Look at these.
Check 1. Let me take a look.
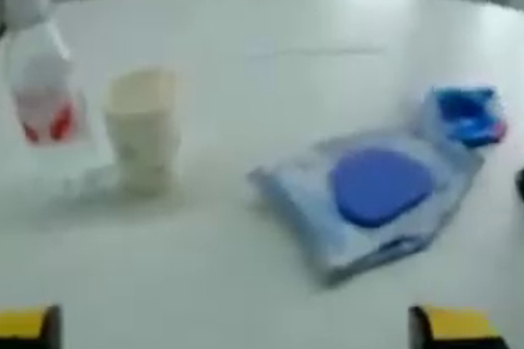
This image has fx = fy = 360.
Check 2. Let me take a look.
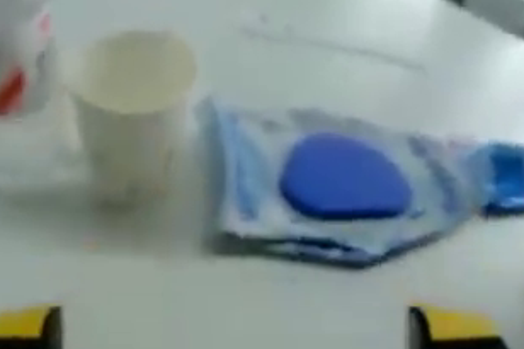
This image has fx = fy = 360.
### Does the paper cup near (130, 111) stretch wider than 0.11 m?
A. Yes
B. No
B

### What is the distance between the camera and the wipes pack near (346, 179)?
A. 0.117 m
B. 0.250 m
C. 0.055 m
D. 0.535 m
B

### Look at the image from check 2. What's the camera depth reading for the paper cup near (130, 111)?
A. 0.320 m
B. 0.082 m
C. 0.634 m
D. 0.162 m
D

